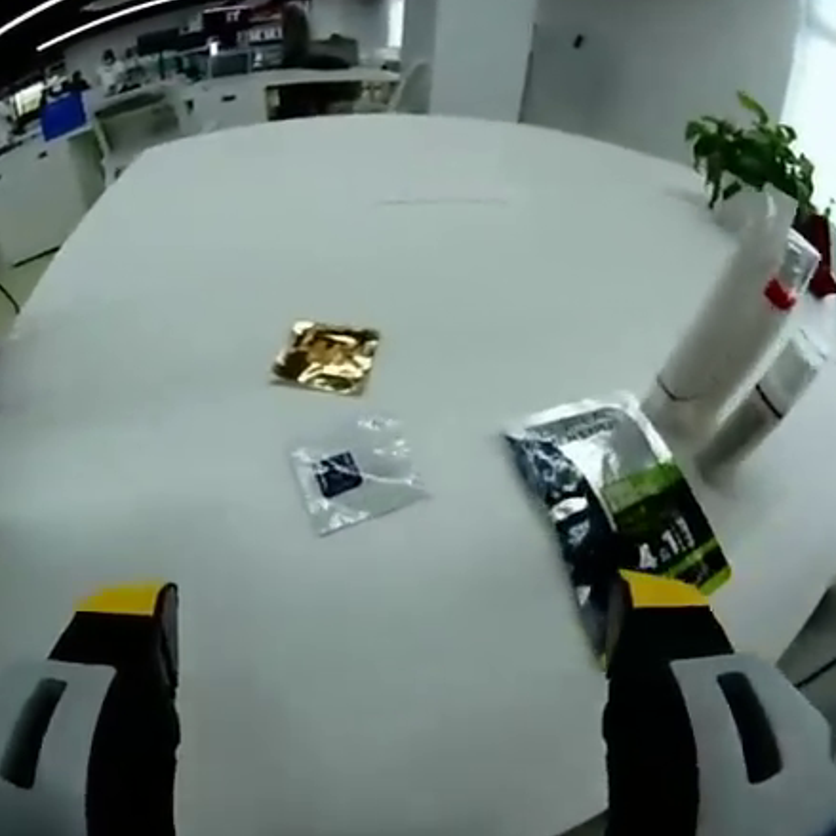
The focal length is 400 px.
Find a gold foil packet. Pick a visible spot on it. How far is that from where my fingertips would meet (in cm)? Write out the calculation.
Where the fingertips would meet: pixel (377, 552), depth ≈ 12.4 cm
Gold foil packet: pixel (328, 358), depth ≈ 27.5 cm
Forward = object depth - fingertip depth = 27.5 - 12.4 = 15.1 cm
Right of the fingertips ≈ -3.7 cm
Down from the fingertips ≈ -7.7 cm
Straight-line distance = √(forward² + right² + down²) = √(15.1² + (-3.7)² + (-7.7)²) = 17.3 cm
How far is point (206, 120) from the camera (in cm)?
162.2
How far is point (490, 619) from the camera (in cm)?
16.9
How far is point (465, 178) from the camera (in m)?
0.527
